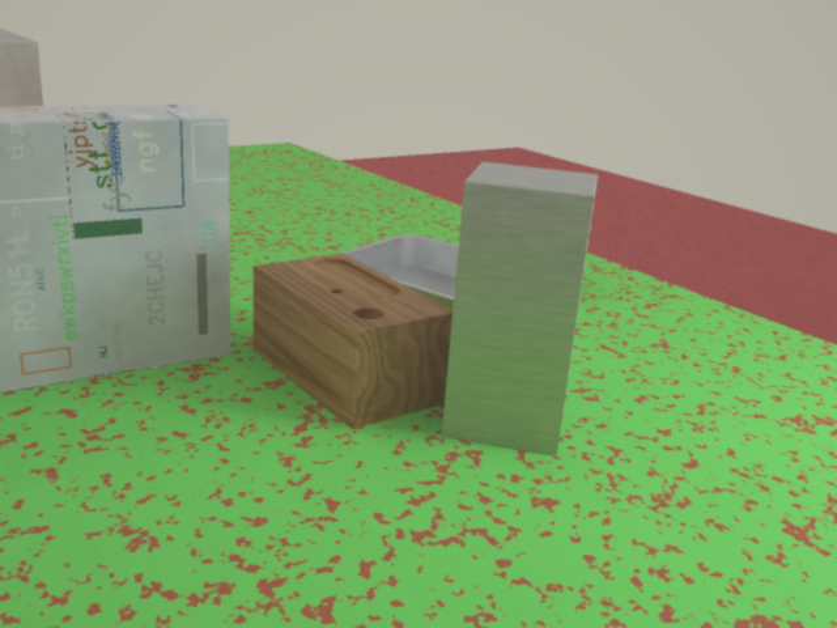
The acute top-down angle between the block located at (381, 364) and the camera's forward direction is 38 degrees.
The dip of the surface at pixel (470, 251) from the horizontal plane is 90 degrees.
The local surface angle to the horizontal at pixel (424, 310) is 1 degree.
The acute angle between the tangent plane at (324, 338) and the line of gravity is 0 degrees.
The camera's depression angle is 21 degrees.
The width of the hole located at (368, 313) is 1.9 cm.
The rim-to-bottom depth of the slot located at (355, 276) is 0.3 cm.
